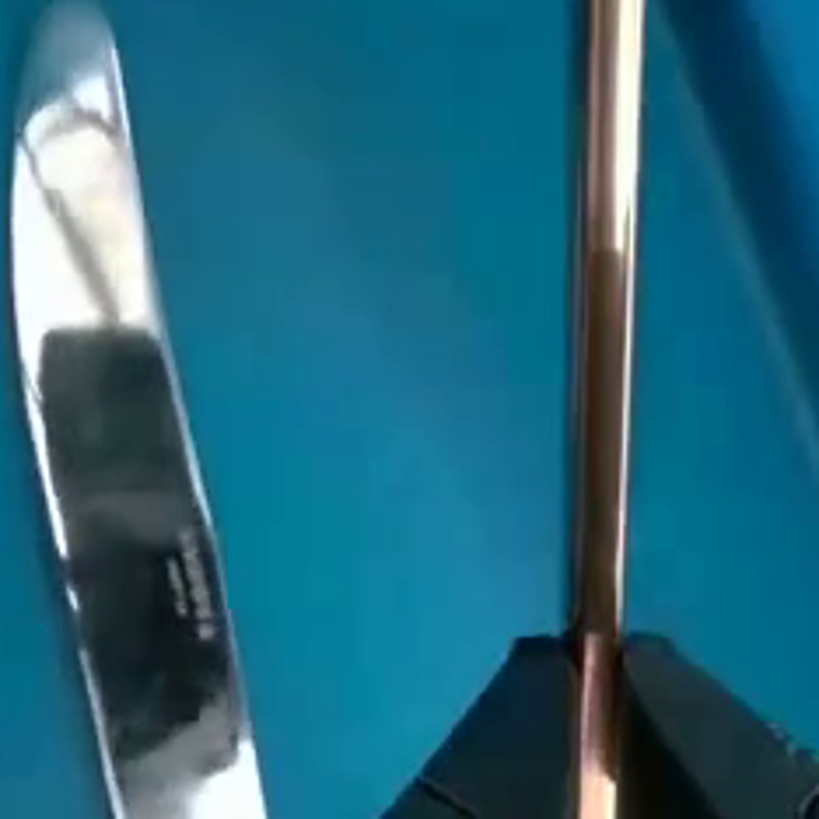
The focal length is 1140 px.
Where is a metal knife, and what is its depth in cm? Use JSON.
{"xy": [117, 495], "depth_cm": 14.2}
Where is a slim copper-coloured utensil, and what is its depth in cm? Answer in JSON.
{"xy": [600, 565], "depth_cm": 9.9}
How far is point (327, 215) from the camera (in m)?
0.154
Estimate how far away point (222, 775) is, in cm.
15.0
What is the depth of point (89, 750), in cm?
14.3
